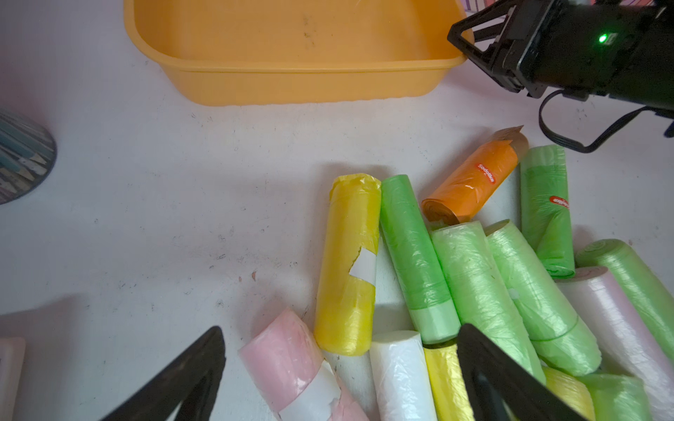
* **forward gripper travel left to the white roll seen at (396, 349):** 58 mm
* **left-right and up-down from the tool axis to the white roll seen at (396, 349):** 47 mm right and 93 mm down
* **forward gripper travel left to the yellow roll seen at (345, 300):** 75 mm
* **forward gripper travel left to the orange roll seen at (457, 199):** 152 mm
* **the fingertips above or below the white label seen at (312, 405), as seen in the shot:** above
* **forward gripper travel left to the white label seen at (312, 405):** 24 mm
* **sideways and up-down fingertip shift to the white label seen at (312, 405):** 18 mm left and 98 mm down
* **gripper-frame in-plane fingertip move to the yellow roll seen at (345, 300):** 6 mm right and 60 mm down
